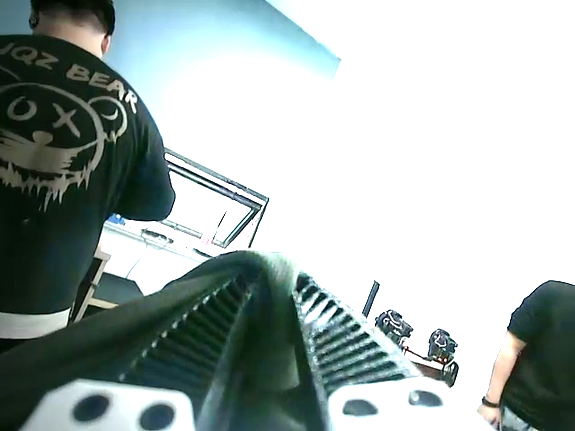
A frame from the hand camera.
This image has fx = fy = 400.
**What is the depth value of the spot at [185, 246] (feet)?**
7.6

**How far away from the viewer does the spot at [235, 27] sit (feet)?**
8.0

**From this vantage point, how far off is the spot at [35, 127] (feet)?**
2.1

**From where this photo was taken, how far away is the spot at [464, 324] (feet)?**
9.5

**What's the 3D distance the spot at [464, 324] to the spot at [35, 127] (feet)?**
9.5

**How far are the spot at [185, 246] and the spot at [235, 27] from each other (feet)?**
4.4

